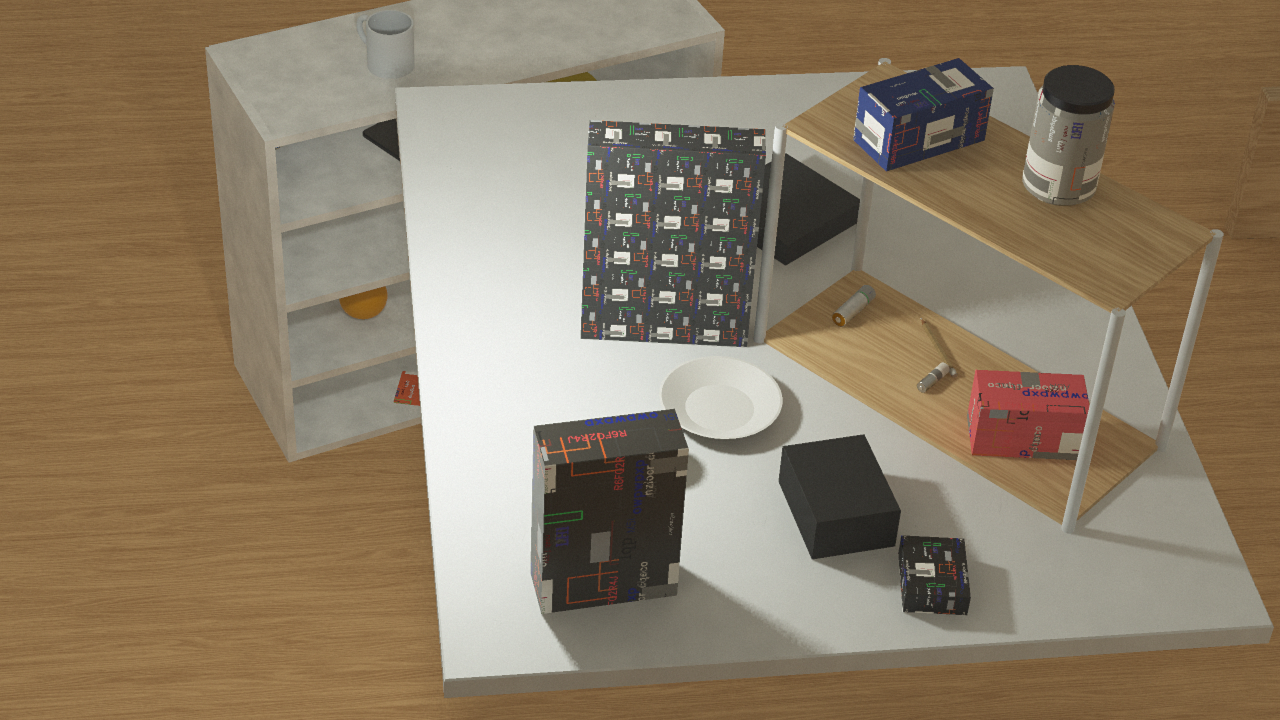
camera to the spot at column 1151, row 328 distance pls
Measure in meters.

Approx. 4.39 metres

What's the camera's distance to the box at column 671, row 232 (meters)?

Approx. 2.73 metres

Find the distance between the pencil at column 939, row 348 and the camera. Measure in meters.

Approx. 2.84 metres

The spot at column 1082, row 190 is how far from the camera (meters)?

Approx. 2.54 metres

